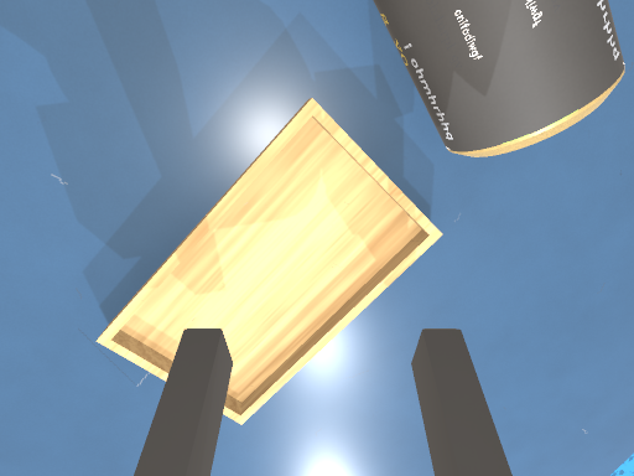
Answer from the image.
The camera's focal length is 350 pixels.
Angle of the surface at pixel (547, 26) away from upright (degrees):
83
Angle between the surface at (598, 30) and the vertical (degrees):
69
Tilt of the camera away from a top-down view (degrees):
21
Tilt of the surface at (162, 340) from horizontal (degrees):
0
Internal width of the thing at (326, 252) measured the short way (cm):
7
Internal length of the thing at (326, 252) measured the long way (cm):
12
